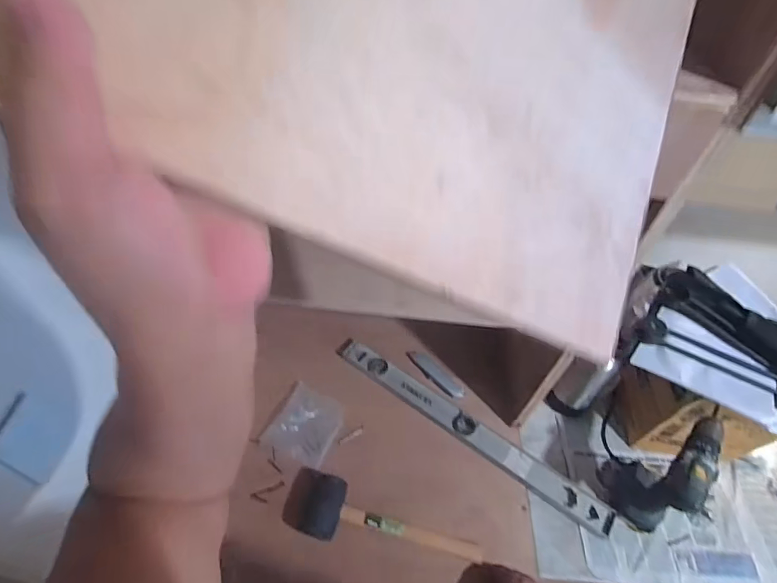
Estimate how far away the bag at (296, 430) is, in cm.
90.2
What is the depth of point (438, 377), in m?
1.00
